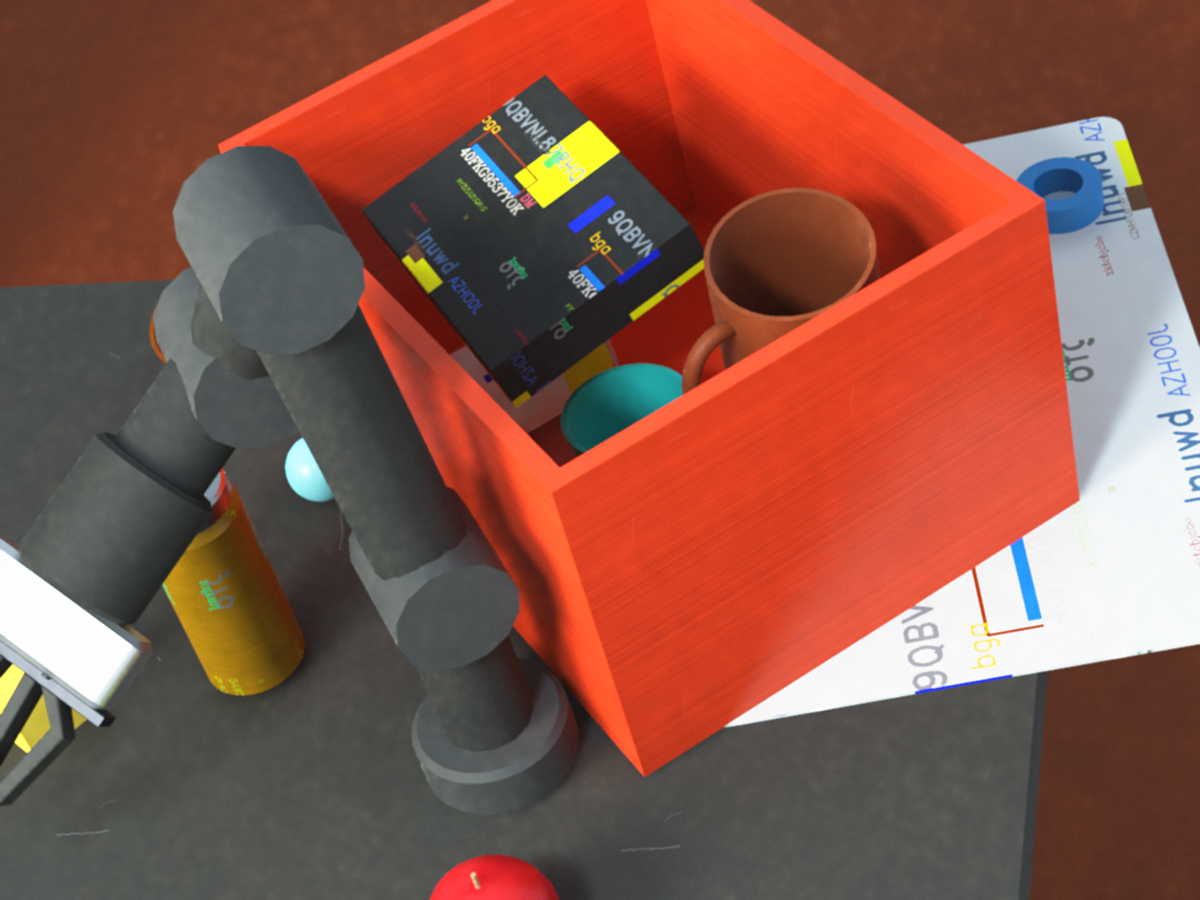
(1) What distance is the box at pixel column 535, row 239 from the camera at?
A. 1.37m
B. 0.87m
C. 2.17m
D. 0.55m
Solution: A
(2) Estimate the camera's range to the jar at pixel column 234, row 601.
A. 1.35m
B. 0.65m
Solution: A
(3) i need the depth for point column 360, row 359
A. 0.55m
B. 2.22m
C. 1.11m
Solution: C
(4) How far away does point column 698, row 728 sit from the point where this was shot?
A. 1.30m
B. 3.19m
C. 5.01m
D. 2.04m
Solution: A
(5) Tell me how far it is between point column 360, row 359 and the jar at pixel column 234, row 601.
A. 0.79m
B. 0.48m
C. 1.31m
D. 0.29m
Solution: D
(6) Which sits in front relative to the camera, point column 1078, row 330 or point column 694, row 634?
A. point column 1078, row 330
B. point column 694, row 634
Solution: B
